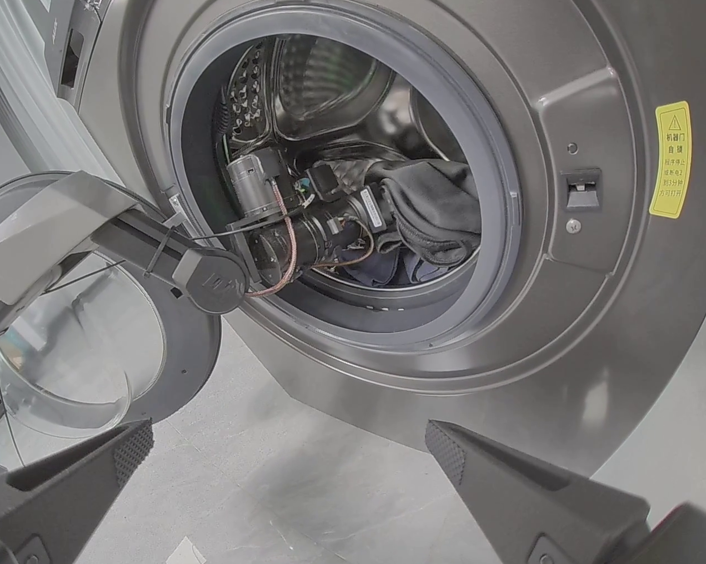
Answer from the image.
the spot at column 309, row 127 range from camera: 48.2 cm
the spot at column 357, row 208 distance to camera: 31.3 cm
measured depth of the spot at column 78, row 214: 15.3 cm
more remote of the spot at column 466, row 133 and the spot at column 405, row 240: The spot at column 405, row 240
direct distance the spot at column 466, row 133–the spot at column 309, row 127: 42.3 cm
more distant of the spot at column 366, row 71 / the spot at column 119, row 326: The spot at column 366, row 71
